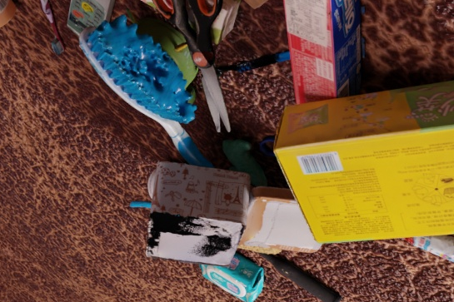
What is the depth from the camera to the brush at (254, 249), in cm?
118.9
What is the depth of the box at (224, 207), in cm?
106.9
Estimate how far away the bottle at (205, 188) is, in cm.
118.4
